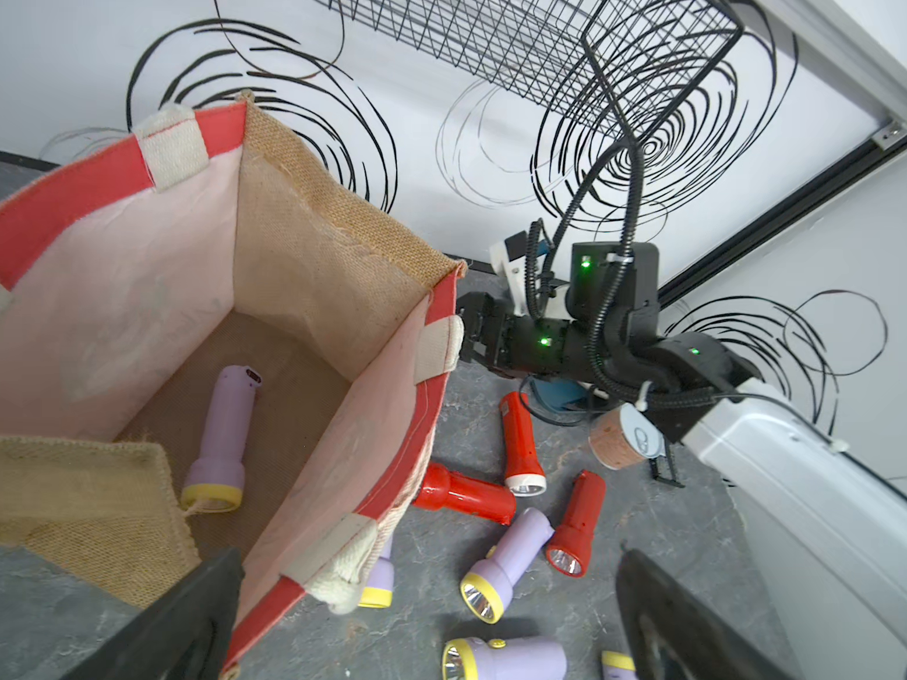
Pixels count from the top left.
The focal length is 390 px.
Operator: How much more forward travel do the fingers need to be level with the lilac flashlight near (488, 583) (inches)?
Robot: 6.8 inches.
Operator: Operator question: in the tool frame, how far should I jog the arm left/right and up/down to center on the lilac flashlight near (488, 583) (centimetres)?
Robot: 5.8 centimetres to the right; 27.5 centimetres down.
